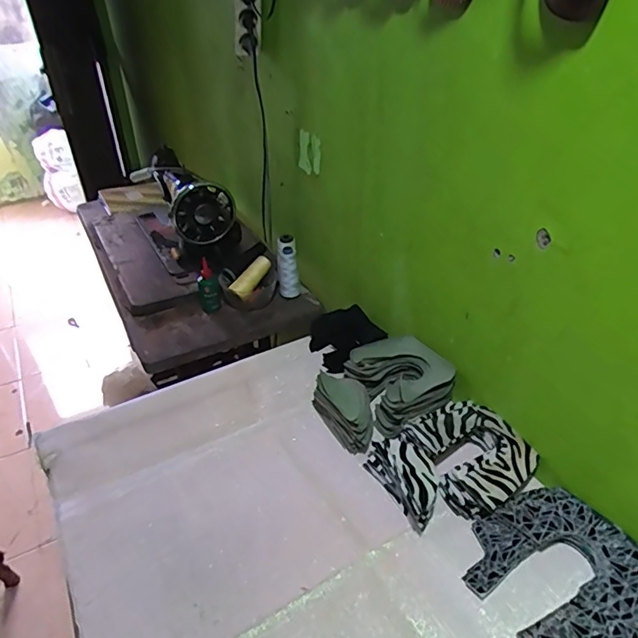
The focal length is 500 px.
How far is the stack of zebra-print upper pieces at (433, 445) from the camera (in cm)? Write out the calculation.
Edges: (398, 505), (507, 422)
Real size ≈ 19.2 cm
Apparent size = √((507 − 398)² + (505 − 422)²) = 137 px
Distance = focal length × real size ÷ apparent size = 500 × 19.2 ÷ 137 = 70.1 cm
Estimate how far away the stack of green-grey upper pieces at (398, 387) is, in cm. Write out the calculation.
Edges: (325, 425), (436, 353)
Real size ≈ 21.6 cm
Apparent size = √((436 − 325)² + (425 − 353)²) = 132 px
Distance = focal length × real size ÷ apparent size = 500 × 21.6 ÷ 132 = 81.8 cm
